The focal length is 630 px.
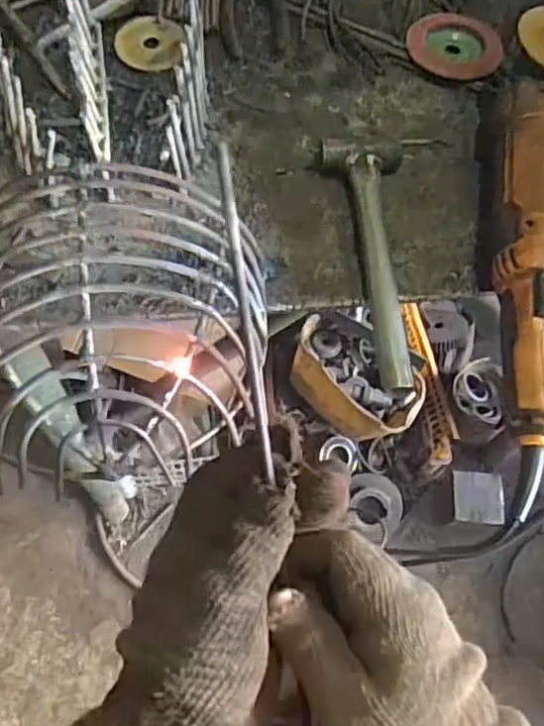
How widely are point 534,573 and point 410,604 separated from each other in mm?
1187

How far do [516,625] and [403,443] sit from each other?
1.328 feet

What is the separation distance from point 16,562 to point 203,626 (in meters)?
1.139

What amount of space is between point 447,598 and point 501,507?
0.215 metres

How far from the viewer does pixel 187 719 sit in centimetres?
24.5

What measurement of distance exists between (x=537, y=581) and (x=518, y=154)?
42.42 inches

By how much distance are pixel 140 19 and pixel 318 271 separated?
1.121ft

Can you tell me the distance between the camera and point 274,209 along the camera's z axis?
55.1cm

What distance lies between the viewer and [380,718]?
0.863 feet

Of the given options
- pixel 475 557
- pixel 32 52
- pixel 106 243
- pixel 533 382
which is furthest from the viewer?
pixel 475 557

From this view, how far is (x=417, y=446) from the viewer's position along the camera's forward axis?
1311mm

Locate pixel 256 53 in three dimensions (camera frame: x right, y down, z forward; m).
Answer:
(-0.016, -0.307, 0.628)

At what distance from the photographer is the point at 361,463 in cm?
130.1

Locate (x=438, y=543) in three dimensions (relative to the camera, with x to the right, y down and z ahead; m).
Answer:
(0.341, 0.369, 1.299)

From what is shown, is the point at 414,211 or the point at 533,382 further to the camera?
the point at 414,211

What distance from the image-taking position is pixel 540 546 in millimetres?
1326

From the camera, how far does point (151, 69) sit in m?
0.608

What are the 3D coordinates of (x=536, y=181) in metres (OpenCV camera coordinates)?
(0.204, -0.140, 0.488)

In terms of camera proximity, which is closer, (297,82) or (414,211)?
(414,211)

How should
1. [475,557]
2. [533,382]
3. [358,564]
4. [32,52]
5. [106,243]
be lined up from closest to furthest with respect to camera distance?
[358,564]
[533,382]
[106,243]
[32,52]
[475,557]

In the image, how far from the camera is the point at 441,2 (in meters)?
0.674

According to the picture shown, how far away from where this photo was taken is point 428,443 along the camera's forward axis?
1.297 metres

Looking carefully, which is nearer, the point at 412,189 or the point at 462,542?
the point at 412,189
